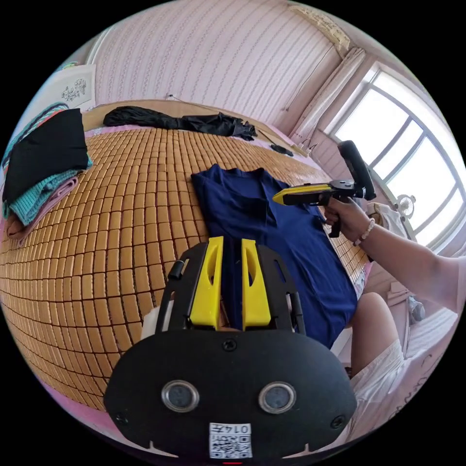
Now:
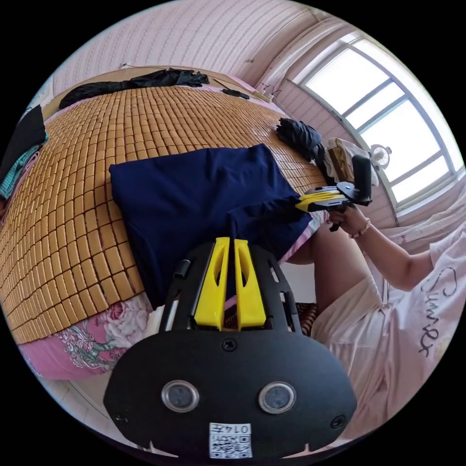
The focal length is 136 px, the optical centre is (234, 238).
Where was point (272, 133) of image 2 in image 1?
hidden
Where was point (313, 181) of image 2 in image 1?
[355, 251]
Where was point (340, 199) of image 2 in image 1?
moved
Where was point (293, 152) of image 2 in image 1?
hidden
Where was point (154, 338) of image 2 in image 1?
on the gripper
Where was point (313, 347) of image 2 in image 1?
on the gripper
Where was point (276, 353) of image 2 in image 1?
on the gripper
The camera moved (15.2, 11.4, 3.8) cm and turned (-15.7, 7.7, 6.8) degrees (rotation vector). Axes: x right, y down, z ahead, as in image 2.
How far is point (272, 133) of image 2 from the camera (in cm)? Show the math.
Match in image 1: hidden, so can't triangulate
Depth ≈ 56.2 cm
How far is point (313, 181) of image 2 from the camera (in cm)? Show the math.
Match in image 1: (355, 251)
Lens distortion: too large to triangulate
Depth ≈ 55.9 cm
